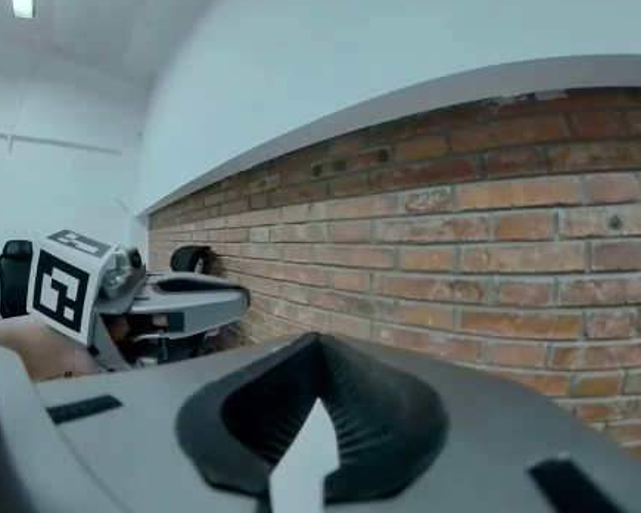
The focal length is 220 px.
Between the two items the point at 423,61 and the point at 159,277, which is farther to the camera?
the point at 423,61

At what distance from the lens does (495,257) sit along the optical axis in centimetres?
33.0

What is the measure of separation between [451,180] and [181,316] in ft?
1.506

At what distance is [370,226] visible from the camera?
0.484 m

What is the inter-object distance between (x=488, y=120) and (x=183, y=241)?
4.872 ft

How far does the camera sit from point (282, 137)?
1.527 feet

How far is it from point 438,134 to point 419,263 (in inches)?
10.31

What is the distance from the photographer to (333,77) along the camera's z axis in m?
0.347

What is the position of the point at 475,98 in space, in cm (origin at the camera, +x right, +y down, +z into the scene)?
(26.6, -26.6, 27.4)

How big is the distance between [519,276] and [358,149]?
1.396ft

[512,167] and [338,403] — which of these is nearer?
[338,403]

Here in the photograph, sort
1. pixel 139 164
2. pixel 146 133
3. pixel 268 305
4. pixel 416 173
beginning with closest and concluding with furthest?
pixel 416 173 < pixel 268 305 < pixel 146 133 < pixel 139 164

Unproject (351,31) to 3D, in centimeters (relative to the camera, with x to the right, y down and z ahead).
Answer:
(5.6, -44.0, 30.8)

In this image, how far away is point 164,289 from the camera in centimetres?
21.9

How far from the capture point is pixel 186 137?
0.836 metres

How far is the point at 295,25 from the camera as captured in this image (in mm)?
395

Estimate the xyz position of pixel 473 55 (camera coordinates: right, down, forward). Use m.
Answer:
(0.217, -0.279, 0.199)

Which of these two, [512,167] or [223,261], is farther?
[223,261]

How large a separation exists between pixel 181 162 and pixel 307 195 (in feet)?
2.276

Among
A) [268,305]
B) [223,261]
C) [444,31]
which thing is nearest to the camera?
[444,31]

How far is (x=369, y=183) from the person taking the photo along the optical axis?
47.6cm

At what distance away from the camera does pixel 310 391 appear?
10.7 centimetres

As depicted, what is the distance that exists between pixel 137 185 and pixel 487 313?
261.9 centimetres
